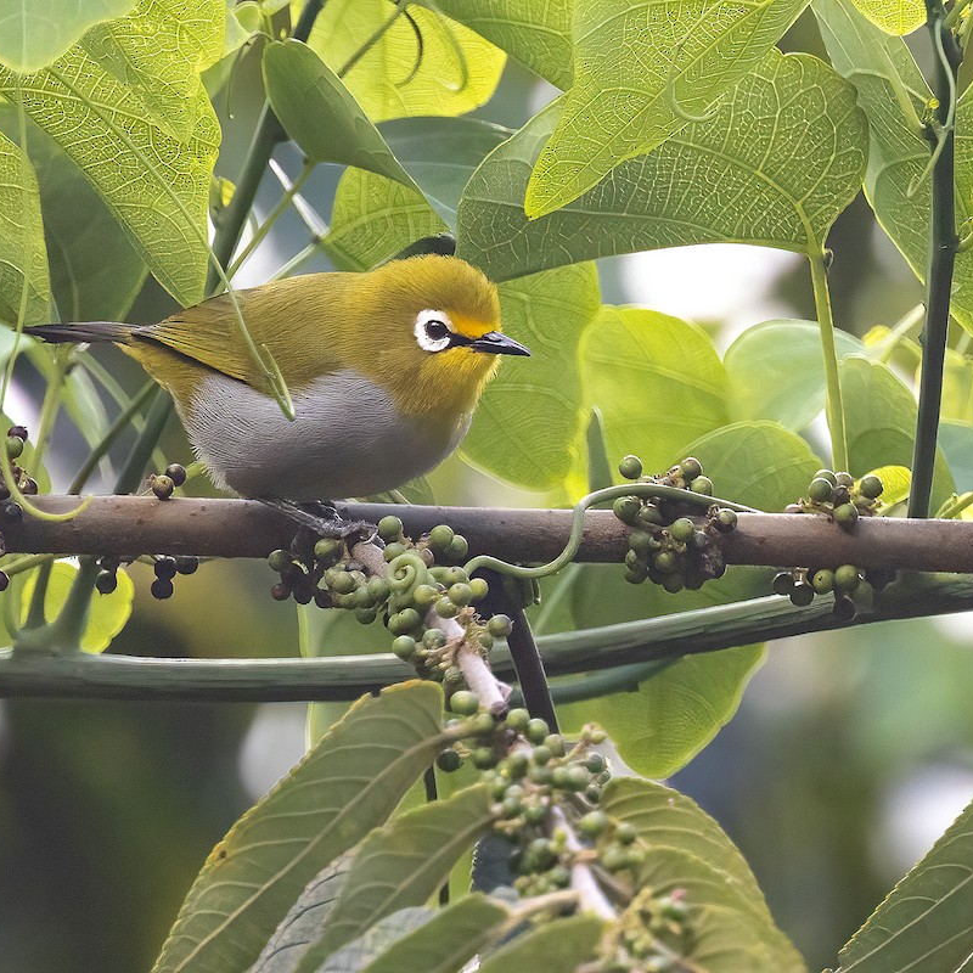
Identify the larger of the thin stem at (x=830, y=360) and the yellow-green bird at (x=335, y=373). The yellow-green bird is larger.
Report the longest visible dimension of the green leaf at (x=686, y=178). That's around 7.5 centimetres.
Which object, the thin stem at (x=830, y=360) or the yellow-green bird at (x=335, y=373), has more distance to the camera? I think the yellow-green bird.
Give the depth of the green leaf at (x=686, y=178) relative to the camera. Depth: 38.0 centimetres.
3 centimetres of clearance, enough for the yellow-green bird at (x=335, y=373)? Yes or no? no
